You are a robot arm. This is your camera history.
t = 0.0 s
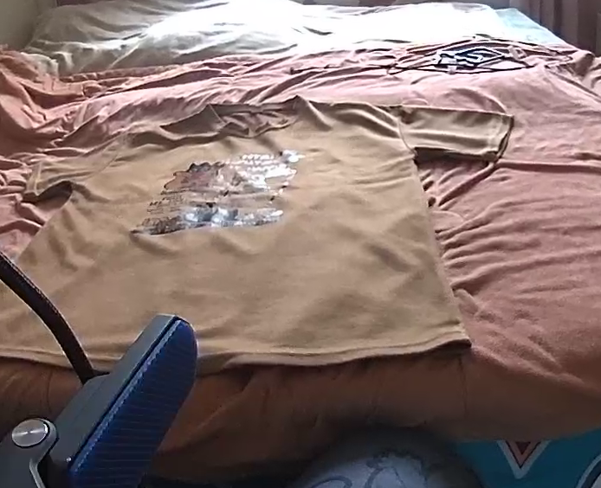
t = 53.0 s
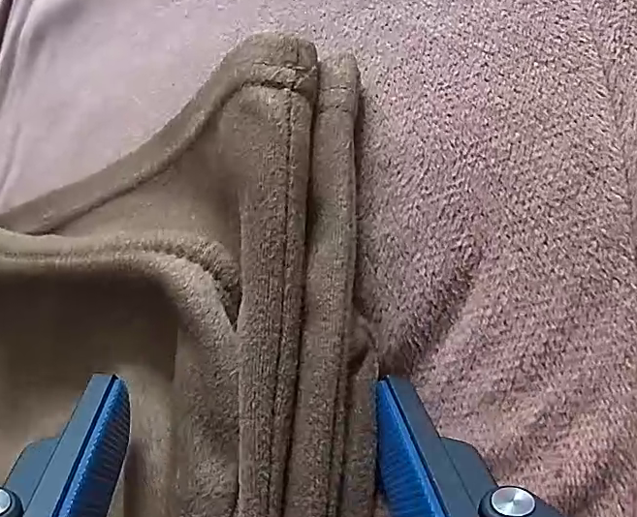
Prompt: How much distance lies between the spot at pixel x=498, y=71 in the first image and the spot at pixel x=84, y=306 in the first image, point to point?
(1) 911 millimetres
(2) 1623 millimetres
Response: 1

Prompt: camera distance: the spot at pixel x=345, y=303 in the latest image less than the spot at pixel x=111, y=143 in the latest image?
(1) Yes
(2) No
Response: 1

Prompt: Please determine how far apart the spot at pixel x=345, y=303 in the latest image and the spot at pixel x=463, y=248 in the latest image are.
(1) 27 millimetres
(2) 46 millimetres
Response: 1

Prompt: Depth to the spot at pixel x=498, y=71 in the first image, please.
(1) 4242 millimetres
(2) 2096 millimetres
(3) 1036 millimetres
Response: 3

